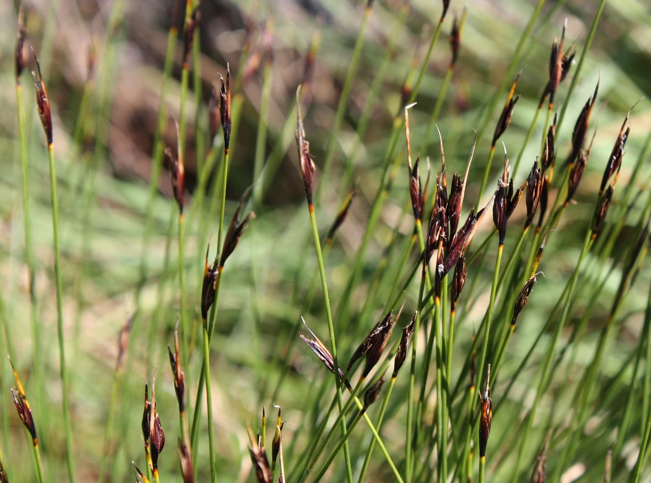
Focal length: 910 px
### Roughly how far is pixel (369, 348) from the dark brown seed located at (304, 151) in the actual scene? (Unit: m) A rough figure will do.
0.04 m

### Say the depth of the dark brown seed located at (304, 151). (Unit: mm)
171 mm

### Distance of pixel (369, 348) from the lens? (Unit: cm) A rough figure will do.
17 cm

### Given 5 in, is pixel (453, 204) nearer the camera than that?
no

